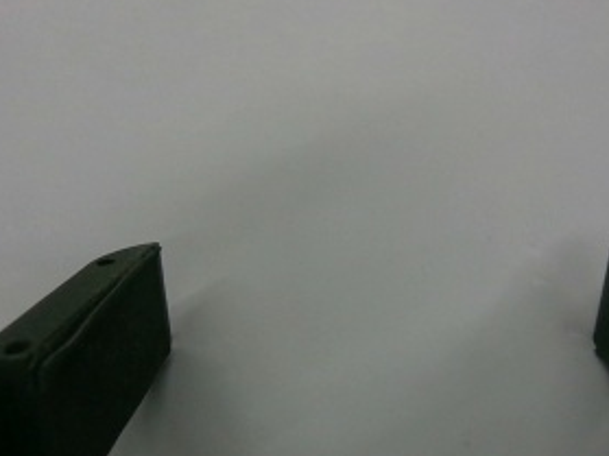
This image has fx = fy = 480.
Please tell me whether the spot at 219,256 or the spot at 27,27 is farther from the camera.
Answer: The spot at 27,27 is further.
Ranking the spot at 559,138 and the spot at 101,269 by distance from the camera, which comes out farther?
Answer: That would be the spot at 559,138.
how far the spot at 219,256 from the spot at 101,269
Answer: 3.7 cm
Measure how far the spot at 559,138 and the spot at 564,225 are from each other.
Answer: Roughly 2.7 cm.
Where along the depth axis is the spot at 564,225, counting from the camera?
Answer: The depth is 10.9 cm.
